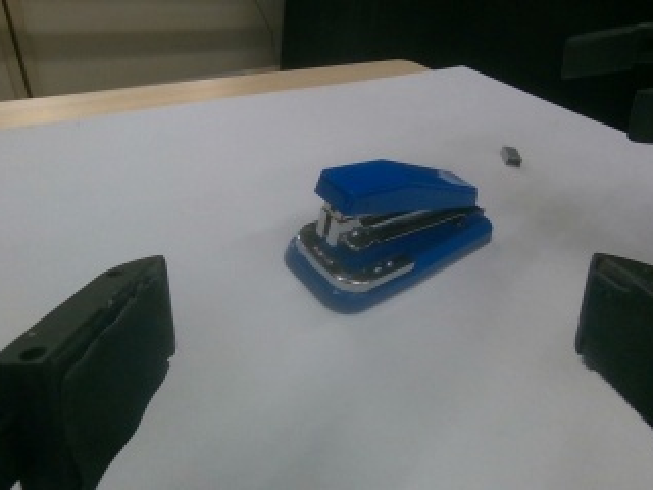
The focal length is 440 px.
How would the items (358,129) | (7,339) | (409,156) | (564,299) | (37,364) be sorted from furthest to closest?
(358,129) → (409,156) → (564,299) → (7,339) → (37,364)

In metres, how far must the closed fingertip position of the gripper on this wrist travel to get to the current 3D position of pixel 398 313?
0.12

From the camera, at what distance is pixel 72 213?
246 millimetres

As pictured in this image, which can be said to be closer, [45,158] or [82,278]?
[82,278]

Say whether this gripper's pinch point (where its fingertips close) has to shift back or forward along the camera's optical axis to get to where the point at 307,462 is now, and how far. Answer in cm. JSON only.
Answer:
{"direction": "forward", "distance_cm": 4.5}

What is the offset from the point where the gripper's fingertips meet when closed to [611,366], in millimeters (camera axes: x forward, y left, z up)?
(-32, -43, -15)

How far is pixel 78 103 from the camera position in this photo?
1.314 feet

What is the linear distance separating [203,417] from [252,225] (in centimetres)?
12.4

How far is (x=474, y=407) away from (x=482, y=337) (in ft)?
0.14

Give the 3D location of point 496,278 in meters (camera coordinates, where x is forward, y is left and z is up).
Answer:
(0.260, -0.100, -0.020)

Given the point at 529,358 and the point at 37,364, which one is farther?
the point at 529,358

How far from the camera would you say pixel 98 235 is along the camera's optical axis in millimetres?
236

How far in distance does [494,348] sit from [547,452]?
5.2cm

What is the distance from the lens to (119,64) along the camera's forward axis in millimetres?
1385

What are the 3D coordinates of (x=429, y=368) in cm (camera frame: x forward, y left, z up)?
(20.0, -4.7, -5.6)

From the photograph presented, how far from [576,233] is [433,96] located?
0.824 ft

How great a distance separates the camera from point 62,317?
0.207 feet

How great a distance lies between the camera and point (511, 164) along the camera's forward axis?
1.278 feet

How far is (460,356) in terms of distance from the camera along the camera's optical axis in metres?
0.21

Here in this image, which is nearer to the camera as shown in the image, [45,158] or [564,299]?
[564,299]

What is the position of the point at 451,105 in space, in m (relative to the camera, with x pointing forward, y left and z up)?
(0.489, -0.139, 0.155)

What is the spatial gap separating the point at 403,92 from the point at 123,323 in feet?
1.57

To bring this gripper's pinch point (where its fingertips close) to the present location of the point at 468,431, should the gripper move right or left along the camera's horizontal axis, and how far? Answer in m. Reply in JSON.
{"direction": "right", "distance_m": 0.047}

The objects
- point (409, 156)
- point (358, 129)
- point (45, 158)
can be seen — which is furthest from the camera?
point (358, 129)

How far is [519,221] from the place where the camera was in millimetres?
315

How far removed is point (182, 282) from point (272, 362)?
64 millimetres

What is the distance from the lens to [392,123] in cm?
42.1
